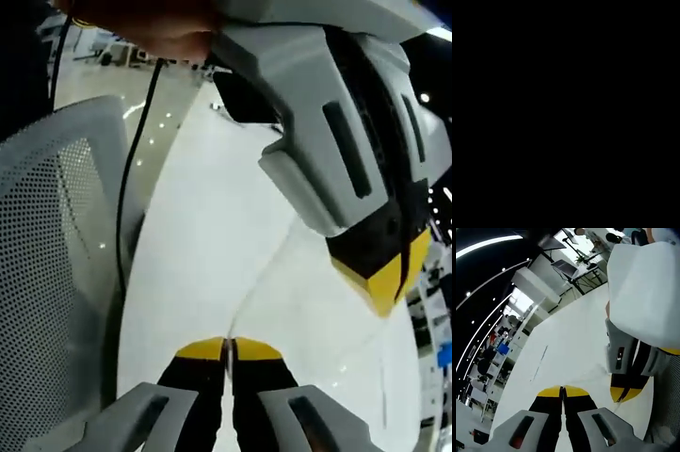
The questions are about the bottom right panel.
The range from the camera to the white table seen at [562, 344] is 55.4 centimetres.
The range from the camera to the resealable bag seen at [597, 370] is 30.5 centimetres.
The range from the camera to point [498, 324] is 564.4 centimetres.
The range from the camera to point [544, 326] is 102.9 centimetres.
The range from the camera to point [618, 360] is 10.5 centimetres.
The range from the camera to point [543, 377] is 49.2 centimetres.
